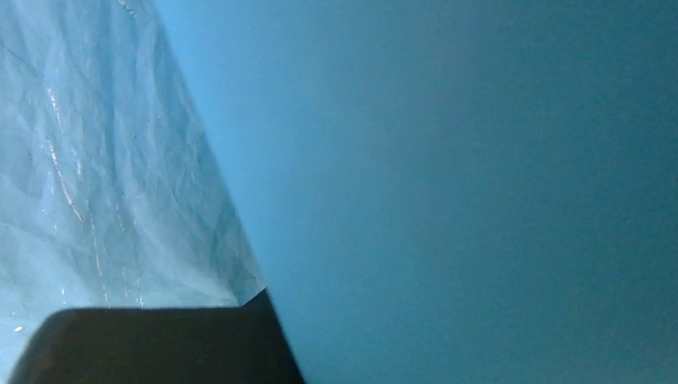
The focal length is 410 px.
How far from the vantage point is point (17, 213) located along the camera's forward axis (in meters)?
0.117

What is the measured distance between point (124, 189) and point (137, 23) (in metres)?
0.048

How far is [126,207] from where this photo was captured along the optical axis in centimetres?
12.4

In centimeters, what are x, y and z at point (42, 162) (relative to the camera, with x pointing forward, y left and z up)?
(11.7, 8.6, 0.9)

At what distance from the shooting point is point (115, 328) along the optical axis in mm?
34

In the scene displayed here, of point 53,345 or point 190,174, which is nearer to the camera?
point 53,345

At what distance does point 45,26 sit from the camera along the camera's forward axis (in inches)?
4.42

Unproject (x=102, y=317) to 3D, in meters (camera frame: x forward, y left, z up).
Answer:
(0.034, 0.020, -0.011)

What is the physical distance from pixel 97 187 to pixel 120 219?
12 mm

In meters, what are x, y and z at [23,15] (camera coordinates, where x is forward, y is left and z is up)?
(0.111, 0.087, 0.049)

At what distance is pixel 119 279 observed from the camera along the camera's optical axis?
0.126 metres

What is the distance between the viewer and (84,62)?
11.6 centimetres

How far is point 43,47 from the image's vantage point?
0.371ft

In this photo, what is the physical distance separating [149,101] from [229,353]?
0.349ft

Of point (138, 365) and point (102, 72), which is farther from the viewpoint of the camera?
point (102, 72)

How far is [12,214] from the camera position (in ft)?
0.382

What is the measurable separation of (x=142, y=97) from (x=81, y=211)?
38 mm

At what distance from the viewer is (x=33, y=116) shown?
11.5 cm

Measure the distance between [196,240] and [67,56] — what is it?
0.065 m

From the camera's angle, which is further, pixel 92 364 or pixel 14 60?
pixel 14 60

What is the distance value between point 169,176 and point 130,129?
0.018 metres
